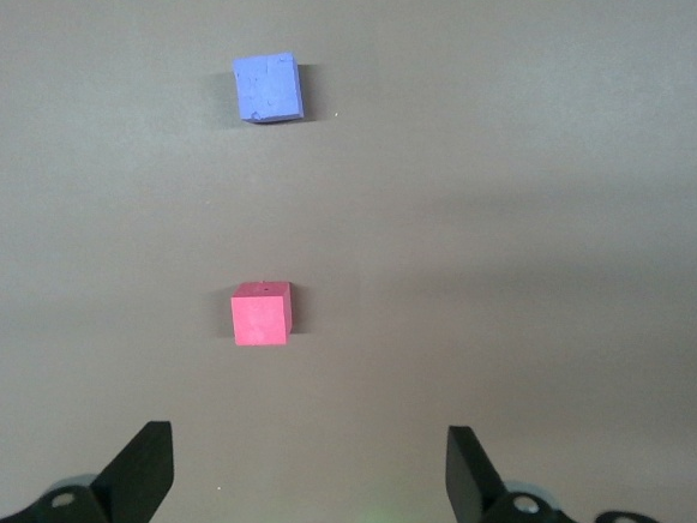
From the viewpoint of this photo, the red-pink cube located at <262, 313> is 53.0 cm away.
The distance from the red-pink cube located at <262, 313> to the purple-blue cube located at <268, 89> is 24.1 cm.
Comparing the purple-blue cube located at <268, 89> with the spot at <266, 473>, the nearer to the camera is the purple-blue cube located at <268, 89>.
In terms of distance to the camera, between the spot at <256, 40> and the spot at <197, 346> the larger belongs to the spot at <197, 346>.
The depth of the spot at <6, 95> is 52.7 cm.
